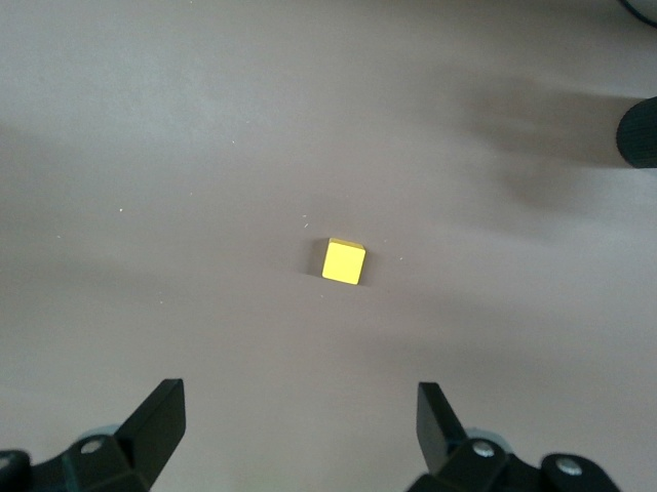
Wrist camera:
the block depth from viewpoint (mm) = 537
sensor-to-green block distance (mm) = No green block in view
